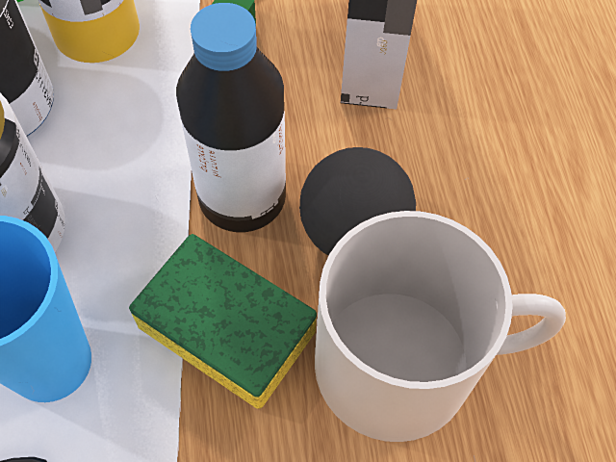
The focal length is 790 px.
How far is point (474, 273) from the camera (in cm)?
39.2
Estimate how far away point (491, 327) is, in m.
0.38
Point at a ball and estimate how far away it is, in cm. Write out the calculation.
Pixel: (351, 193)
Edge pixels: (301, 219), (402, 167)
Apparent span = √((402 - 301)² + (219 - 167)²) = 114 px
Physical span ≈ 6.3 cm
Depth = focal length × physical span / apparent span = 790 × 6.3 / 114 = 43.7 cm
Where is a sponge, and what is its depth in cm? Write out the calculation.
Pixel: (224, 320)
Edge pixels: (158, 272), (291, 363)
Apparent span = √((291 - 158)² + (363 - 272)²) = 161 px
Physical span ≈ 8.8 cm
Depth = focal length × physical span / apparent span = 790 × 8.8 / 161 = 43.2 cm
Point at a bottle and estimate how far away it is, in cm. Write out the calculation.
Pixel: (233, 120)
Edge pixels: (181, 119), (284, 115)
Apparent span = √((284 - 181)² + (119 - 115)²) = 103 px
Physical span ≈ 5.3 cm
Depth = focal length × physical span / apparent span = 790 × 5.3 / 103 = 40.7 cm
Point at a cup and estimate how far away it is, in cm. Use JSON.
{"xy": [54, 330], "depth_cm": 35.8}
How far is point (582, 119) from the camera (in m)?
0.53
